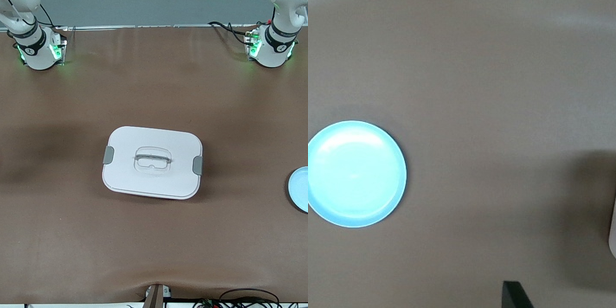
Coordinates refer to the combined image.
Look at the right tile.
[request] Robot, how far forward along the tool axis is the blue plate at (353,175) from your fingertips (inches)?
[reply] around 17.0 inches
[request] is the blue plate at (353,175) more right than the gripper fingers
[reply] no
